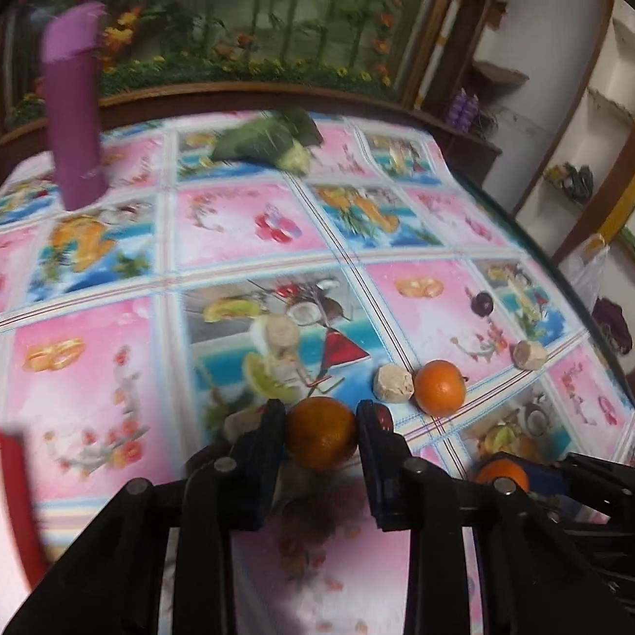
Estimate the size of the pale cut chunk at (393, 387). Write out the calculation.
Physical span ≈ 2.4 cm
Edges: (393, 363), (393, 403)
Span in the image = 403 − 363 = 40 px
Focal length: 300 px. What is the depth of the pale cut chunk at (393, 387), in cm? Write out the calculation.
Depth = focal length × physical span / span in the image = 300 × 2.4 / 40 = 18.0 cm
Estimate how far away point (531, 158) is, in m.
1.07
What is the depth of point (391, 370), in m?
0.18
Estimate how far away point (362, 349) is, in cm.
19.8
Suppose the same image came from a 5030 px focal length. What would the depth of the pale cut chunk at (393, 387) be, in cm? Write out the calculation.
Depth = focal length × physical span / span in the image = 5030 × 2.4 / 40 = 301.8 cm
